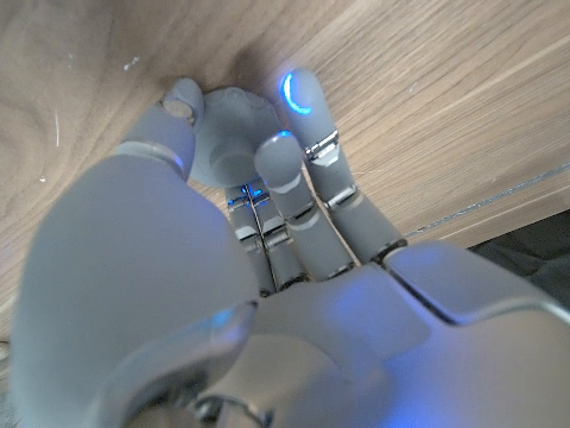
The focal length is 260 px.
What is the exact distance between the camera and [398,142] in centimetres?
19.6

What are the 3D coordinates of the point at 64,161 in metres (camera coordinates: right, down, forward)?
(-0.118, -0.026, 0.132)

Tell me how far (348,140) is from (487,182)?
0.637 ft

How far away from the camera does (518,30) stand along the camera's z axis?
0.15 m

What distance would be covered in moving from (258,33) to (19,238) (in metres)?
0.20

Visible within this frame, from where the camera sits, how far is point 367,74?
0.14 m

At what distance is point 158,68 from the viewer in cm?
11.2

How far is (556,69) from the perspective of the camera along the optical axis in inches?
7.23

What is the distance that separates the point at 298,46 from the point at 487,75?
0.12 meters

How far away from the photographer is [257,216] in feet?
0.47

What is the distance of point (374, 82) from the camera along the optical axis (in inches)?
5.91

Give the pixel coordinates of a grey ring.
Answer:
(225,125)

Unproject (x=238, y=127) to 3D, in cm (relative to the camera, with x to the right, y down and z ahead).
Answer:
(-2.4, -3.9, 13.0)

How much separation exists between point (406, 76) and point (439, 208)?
7.77 inches

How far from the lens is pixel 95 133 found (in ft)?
0.41

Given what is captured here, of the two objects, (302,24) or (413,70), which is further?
(413,70)

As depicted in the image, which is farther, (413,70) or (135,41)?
(413,70)
